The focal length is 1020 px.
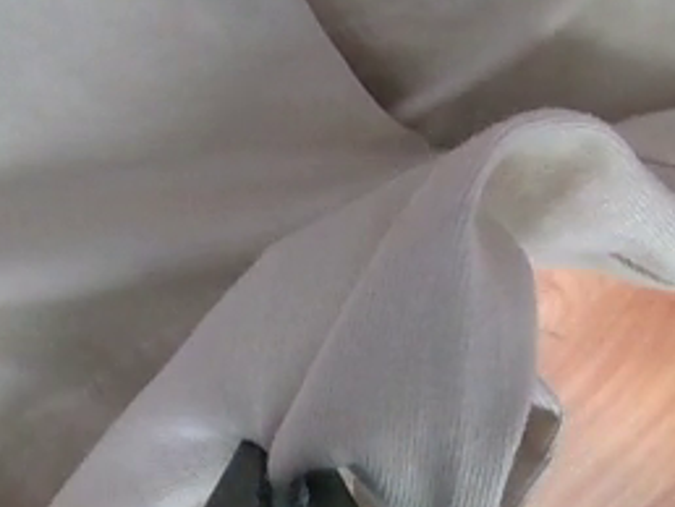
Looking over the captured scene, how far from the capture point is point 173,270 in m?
0.214

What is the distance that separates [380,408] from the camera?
139 mm

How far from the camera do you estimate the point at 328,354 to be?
0.143 meters

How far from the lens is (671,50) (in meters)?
0.193

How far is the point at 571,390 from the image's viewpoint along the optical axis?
0.246m

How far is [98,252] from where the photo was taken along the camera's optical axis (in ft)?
0.693

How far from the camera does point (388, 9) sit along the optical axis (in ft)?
0.607

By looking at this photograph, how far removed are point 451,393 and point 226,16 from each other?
0.084 meters

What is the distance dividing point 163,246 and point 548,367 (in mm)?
95

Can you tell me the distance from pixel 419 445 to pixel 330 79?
3.19 inches

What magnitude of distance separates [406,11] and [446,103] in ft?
0.064

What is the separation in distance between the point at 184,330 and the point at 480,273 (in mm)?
93

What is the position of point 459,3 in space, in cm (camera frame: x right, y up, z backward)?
(2.1, 4.4, -18.5)

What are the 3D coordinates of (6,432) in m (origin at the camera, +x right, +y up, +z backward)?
(-0.081, -0.044, -0.241)

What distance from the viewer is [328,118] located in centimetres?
19.7

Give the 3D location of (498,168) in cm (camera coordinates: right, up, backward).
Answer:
(2.5, 1.3, -16.1)

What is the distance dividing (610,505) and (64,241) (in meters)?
0.162

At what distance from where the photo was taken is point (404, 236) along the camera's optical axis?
14.8cm
